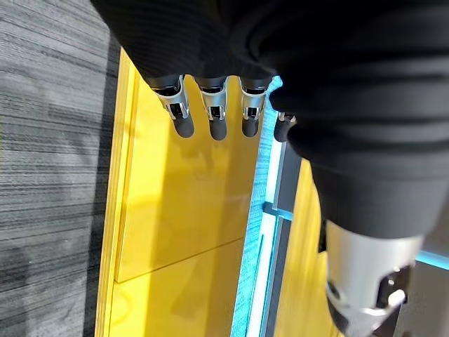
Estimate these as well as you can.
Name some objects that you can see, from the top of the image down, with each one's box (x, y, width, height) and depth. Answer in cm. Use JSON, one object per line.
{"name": "yellow cabinet", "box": [115, 77, 144, 205], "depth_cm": 48.0}
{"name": "yellow cabinet", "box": [109, 239, 134, 98], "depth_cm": 57.7}

